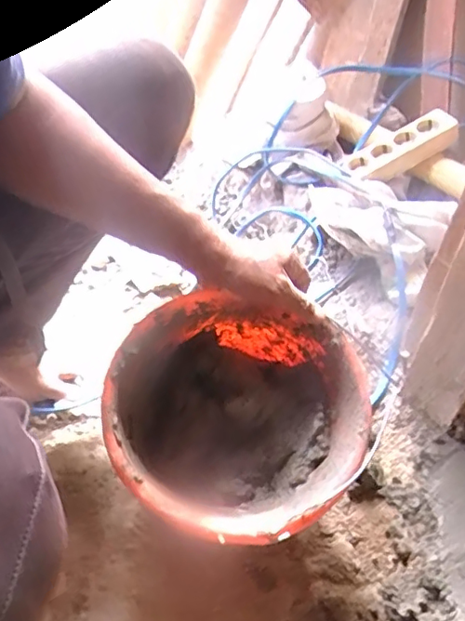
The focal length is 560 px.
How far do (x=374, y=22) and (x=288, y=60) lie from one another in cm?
17.9

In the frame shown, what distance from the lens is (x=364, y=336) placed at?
0.771 metres

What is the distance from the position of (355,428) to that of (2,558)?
40.7 cm

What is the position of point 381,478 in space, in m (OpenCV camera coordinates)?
(0.175, 0.196, 0.663)

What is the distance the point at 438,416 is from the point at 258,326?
258 millimetres

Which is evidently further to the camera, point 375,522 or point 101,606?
point 375,522

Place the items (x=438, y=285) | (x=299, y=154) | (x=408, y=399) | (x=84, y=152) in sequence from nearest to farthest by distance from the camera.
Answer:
(x=84, y=152), (x=438, y=285), (x=408, y=399), (x=299, y=154)

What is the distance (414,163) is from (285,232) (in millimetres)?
240

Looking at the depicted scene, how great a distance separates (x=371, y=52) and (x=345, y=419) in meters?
0.745

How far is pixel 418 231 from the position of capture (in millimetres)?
789

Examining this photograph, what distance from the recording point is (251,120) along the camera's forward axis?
1.180m

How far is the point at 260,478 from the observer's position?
0.597 metres

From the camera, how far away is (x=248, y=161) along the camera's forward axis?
989 millimetres

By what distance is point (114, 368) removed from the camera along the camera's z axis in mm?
509

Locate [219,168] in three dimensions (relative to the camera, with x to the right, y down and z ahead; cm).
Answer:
(-2.6, -27.0, 105.5)

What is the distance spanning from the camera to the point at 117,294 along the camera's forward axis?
91.8 centimetres

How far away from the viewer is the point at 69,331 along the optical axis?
899mm

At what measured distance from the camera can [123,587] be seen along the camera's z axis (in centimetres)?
57.5

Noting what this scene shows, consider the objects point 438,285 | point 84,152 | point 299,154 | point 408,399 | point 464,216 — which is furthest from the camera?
point 299,154

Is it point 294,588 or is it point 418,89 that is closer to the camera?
point 294,588

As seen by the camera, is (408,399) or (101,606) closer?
(101,606)

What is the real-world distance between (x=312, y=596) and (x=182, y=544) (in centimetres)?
14.2

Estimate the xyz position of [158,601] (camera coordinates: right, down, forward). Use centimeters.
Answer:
(-7.4, 29.1, 57.2)
